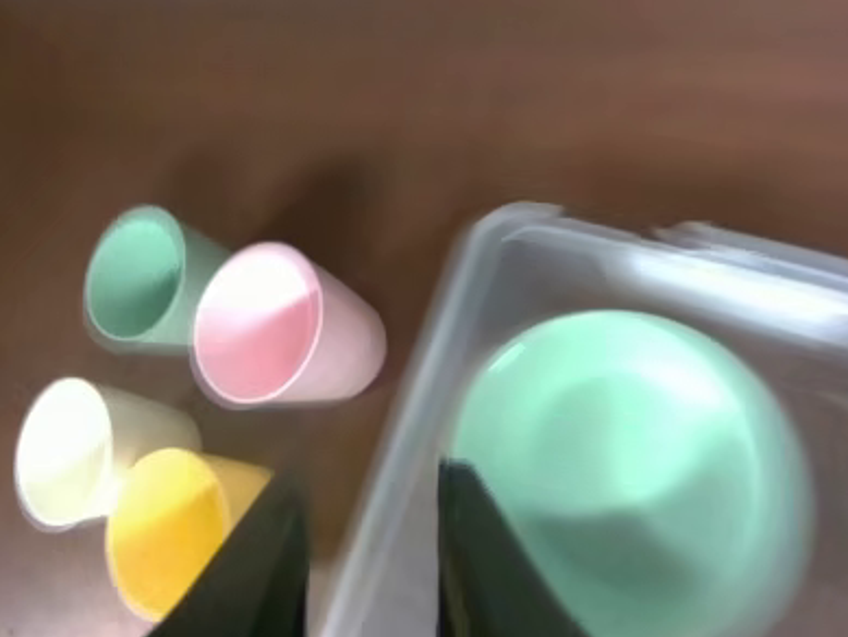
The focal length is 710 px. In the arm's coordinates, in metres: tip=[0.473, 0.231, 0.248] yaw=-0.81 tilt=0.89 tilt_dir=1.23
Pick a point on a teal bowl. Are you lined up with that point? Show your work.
Teal bowl: at (626, 439)
Going straight down, the gripper lands at: (634, 497)
Error right in the picture: about -0.001 m
Error up in the picture: about 0.023 m
Picture right, in the arm's axes = (cos(yaw), sin(yaw)) = (cos(-0.81), sin(-0.81)) = (0.689, -0.724)
Picture up, in the arm's axes = (-sin(yaw), cos(yaw)) = (0.724, 0.689)
Move = error right * picture right + error up * picture up = -0.001 * (0.689, -0.724) + 0.023 * (0.724, 0.689) = (0.016, 0.017) m
New position = tip + move = (0.473, 0.231) + (0.016, 0.017) = (0.489, 0.248) m
Length of the move = sqrt(0.016^2 + 0.017^2) = 0.023 m
Lined up (within 0.02 m)? 0.023 >= 0.02, so no
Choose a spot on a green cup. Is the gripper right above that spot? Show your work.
Green cup: at (155, 258)
Going straight down, the gripper lands at: (634, 497)
Error right in the picture: about -0.252 m
Error up in the picture: about 0.132 m
Picture right, in the arm's axes = (cos(yaw), sin(yaw)) = (cos(-0.81), sin(-0.81)) = (0.689, -0.724)
Picture up, in the arm's axes = (-sin(yaw), cos(yaw)) = (0.724, 0.689)
Move = error right * picture right + error up * picture up = -0.252 * (0.689, -0.724) + 0.132 * (0.724, 0.689) = (-0.078, 0.273) m
New position = tip + move = (0.473, 0.231) + (-0.078, 0.273) = (0.395, 0.504) m
Length of the move = sqrt((-0.078)^2 + 0.273^2) = 0.284 m
Lined up (within 0.02 m)? 0.284 >= 0.02, so no
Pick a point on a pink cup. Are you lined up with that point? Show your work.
Pink cup: at (286, 330)
Going straight down, the gripper lands at: (634, 497)
Error right in the picture: about -0.166 m
Error up in the picture: about 0.082 m
Picture right, in the arm's axes = (cos(yaw), sin(yaw)) = (cos(-0.81), sin(-0.81)) = (0.689, -0.724)
Picture up, in the arm's axes = (-sin(yaw), cos(yaw)) = (0.724, 0.689)
Move = error right * picture right + error up * picture up = -0.166 * (0.689, -0.724) + 0.082 * (0.724, 0.689) = (-0.055, 0.177) m
New position = tip + move = (0.473, 0.231) + (-0.055, 0.177) = (0.418, 0.408) m
Length of the move = sqrt((-0.055)^2 + 0.177^2) = 0.185 m
Lined up (within 0.02 m)? 0.185 >= 0.02, so no
